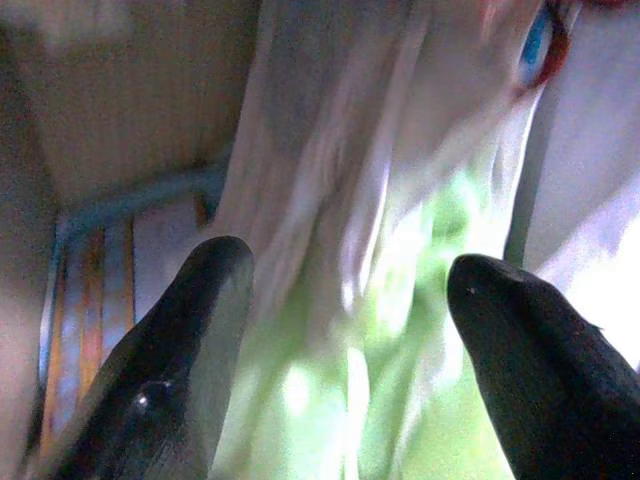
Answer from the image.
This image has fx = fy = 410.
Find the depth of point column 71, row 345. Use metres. Approximately 0.427 metres
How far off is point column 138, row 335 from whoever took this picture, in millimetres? Approximately 65 millimetres
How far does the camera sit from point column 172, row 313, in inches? Approximately 2.7 inches
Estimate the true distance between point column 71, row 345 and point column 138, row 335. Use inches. Approximately 17.4 inches
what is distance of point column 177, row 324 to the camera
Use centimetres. Approximately 6.5 centimetres
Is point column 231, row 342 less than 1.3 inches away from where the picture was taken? No
